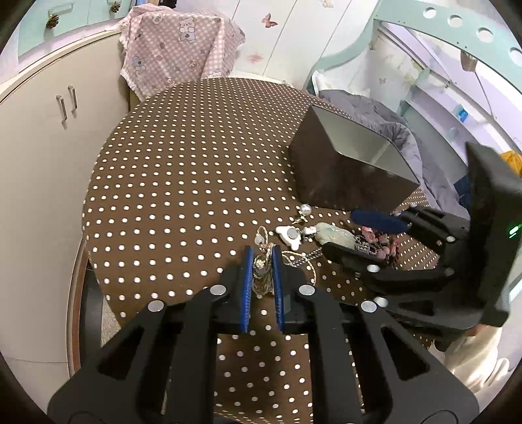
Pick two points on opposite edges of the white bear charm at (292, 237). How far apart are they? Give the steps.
Physical size ~ 2.1 cm
Edges: (282, 226), (299, 245)
Apparent size = sqrt((299 - 282)**2 + (245 - 226)**2) = 25 px
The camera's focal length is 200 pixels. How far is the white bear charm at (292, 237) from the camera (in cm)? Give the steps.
Depth = focal length * physical size / apparent size = 200 * 2.1 / 25 = 16.8 cm
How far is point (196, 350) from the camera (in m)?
0.043
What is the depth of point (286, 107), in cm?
33.9
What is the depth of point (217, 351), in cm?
9.5
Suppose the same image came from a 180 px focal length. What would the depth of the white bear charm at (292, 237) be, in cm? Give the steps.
Depth = focal length * physical size / apparent size = 180 * 2.1 / 25 = 15.1 cm
